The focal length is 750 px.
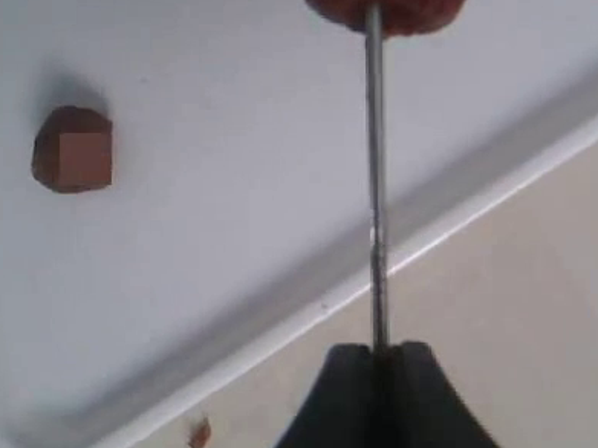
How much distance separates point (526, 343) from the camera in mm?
219

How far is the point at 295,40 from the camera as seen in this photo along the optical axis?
250 millimetres

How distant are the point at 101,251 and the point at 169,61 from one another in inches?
2.67

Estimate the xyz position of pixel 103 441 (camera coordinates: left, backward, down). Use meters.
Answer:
(0.060, -0.244, 0.067)

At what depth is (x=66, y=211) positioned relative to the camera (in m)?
0.26

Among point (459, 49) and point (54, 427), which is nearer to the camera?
point (459, 49)

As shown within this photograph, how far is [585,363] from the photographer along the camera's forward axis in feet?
0.70

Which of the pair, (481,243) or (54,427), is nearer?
(481,243)

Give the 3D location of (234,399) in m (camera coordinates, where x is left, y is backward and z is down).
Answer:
(0.020, -0.242, 0.055)

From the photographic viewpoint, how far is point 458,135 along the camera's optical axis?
0.23m

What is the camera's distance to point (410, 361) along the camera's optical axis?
0.11m

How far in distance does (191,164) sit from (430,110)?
0.08 metres

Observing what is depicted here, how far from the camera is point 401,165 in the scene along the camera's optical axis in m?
0.23

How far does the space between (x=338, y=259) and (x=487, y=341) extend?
0.05 metres

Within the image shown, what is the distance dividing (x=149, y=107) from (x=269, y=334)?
0.292ft

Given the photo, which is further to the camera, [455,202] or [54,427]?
[54,427]

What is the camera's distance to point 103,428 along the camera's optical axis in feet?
0.81

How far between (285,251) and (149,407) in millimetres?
63

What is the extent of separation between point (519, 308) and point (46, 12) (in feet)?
0.63

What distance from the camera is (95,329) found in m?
0.26

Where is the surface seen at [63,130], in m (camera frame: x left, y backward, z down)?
(0.075, -0.249, -0.030)
